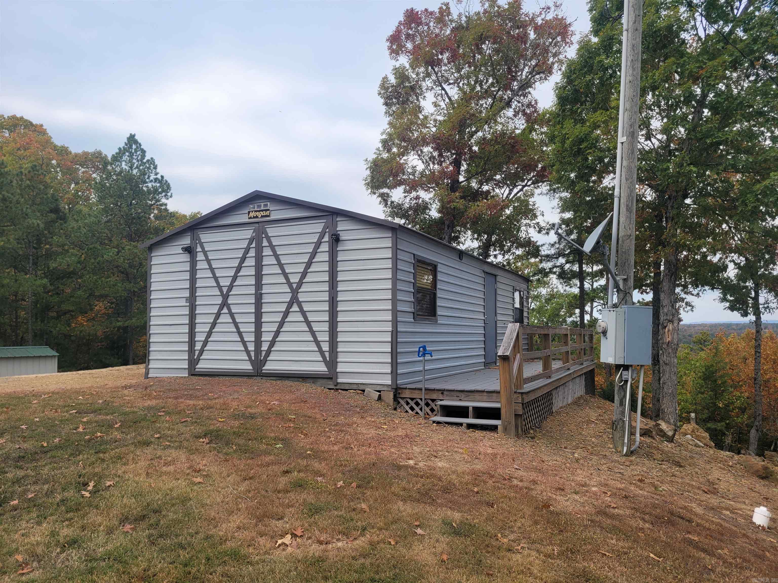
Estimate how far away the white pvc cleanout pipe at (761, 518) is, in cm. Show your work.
Opposite edges: (764, 506), (758, 525)
Real span ≈ 15.2 cm
Span in pixels = √((764 - 758)² + (525 - 506)²) = 20 px
Focal length ≈ 580 px
Distance = focal length · real span / span in pixels = 580 · 15.2 / 20 = 440.8 cm
